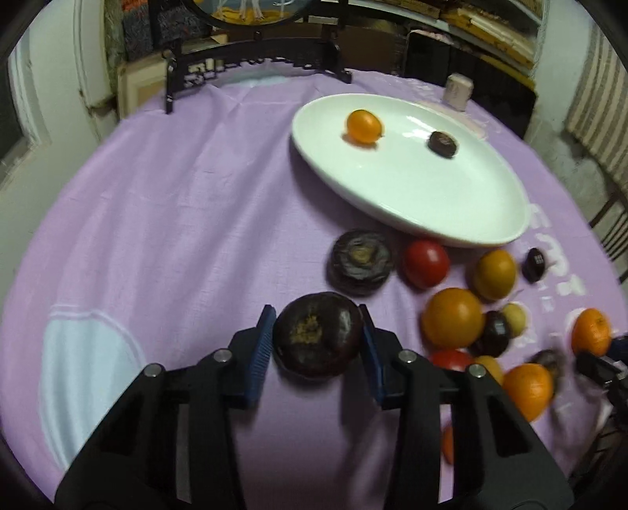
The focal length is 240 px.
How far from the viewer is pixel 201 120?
274 mm

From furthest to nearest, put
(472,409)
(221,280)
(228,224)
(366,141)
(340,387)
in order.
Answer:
(366,141) > (228,224) > (221,280) > (340,387) > (472,409)

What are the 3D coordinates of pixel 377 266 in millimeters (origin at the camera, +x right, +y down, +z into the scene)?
(36, 10, 132)

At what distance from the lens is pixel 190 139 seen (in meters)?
0.240

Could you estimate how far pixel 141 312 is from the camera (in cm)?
11.5

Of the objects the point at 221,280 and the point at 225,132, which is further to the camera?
the point at 225,132

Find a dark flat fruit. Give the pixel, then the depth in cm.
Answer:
(317, 334), 9.8 cm

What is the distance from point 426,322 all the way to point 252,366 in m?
0.091

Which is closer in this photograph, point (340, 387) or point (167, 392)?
point (167, 392)

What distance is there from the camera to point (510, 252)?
0.173m

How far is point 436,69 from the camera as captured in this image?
183.4 centimetres

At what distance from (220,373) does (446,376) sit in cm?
8.0

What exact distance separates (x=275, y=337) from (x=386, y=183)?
156 mm

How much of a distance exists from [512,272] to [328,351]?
135 millimetres

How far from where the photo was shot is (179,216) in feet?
0.533

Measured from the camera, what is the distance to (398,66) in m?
0.893

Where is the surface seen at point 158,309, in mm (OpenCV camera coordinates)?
(-91, 35, 117)

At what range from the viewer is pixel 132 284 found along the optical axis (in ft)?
0.408
